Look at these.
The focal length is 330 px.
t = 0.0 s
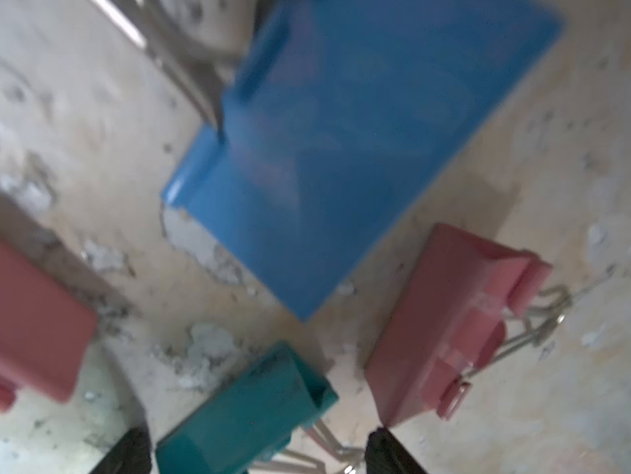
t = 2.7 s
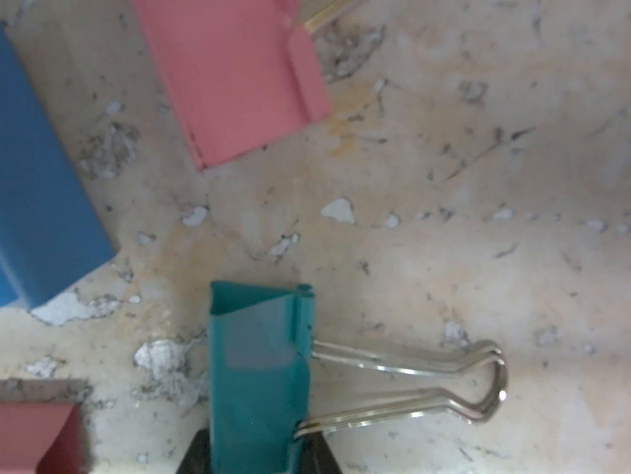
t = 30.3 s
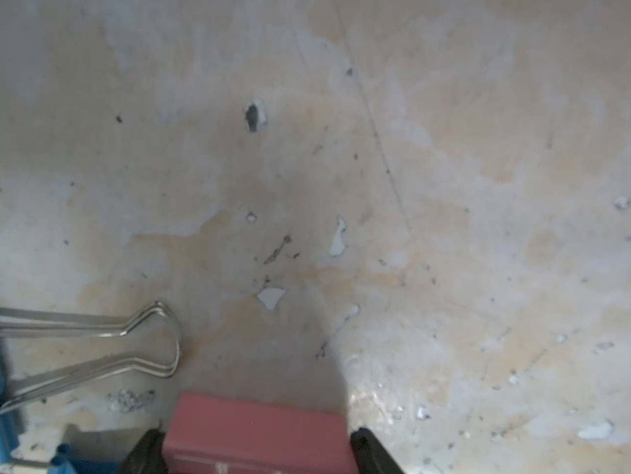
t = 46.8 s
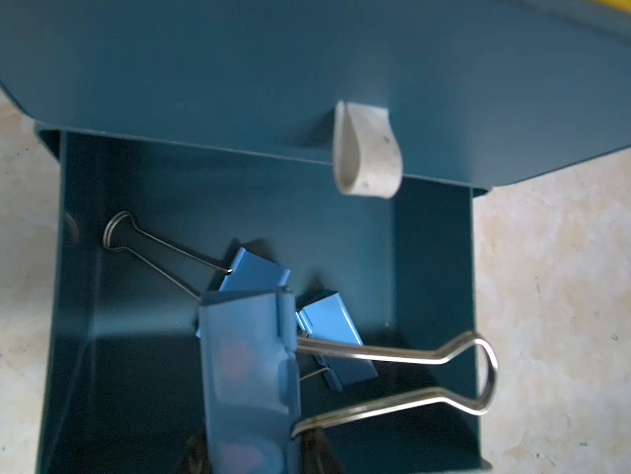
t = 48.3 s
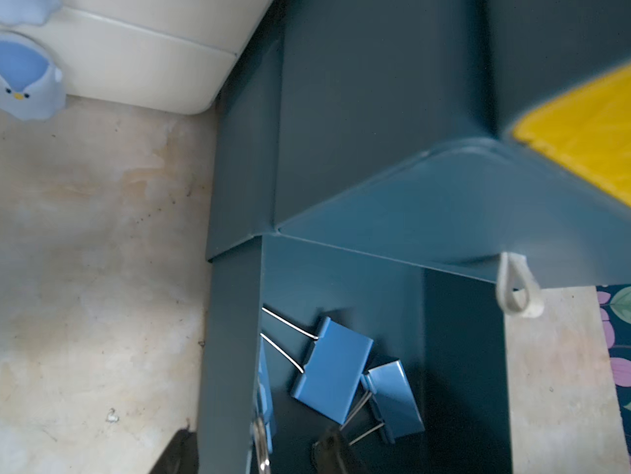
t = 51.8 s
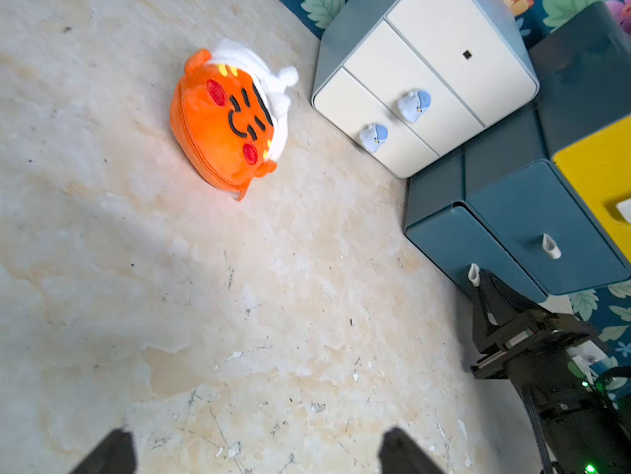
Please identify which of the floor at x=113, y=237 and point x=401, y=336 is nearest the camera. floor at x=113, y=237
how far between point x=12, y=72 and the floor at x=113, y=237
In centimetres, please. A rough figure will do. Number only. 12
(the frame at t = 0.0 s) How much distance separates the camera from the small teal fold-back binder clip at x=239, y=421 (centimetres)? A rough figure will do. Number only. 8
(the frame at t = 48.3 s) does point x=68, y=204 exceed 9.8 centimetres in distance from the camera yes
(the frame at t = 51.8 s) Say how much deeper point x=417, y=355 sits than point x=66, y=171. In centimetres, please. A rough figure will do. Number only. 17
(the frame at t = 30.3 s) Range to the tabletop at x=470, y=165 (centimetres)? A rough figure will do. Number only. 10
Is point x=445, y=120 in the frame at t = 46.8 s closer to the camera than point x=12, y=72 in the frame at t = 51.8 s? yes
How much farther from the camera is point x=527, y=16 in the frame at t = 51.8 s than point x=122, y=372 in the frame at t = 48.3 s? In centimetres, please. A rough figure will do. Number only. 36
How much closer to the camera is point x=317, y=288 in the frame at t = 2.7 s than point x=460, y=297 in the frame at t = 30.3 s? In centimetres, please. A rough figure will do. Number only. 3
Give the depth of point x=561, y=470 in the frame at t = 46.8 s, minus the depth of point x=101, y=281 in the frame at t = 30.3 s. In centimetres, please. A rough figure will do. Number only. 18
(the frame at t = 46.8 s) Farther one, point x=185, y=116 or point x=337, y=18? point x=185, y=116
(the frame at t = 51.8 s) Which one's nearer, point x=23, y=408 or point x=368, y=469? point x=23, y=408
